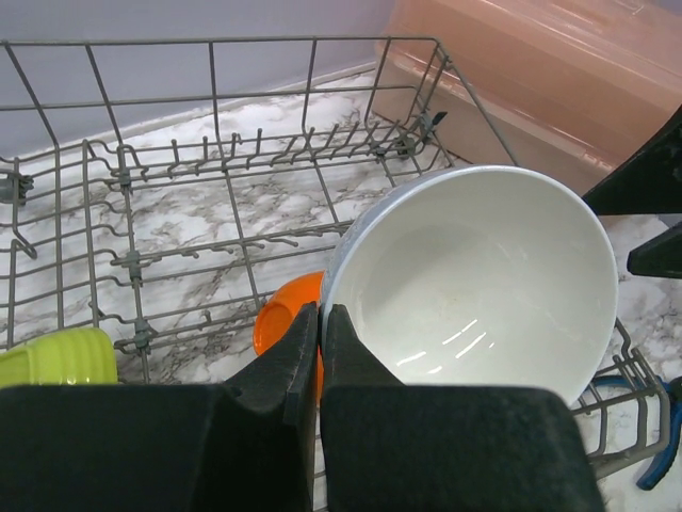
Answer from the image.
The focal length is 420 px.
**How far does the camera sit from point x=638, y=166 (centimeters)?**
26.8

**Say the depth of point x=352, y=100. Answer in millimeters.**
661

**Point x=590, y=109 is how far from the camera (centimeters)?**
48.5

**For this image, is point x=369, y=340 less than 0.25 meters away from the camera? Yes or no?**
yes

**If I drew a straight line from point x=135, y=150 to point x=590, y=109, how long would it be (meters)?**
0.534

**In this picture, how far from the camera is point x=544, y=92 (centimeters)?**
49.6

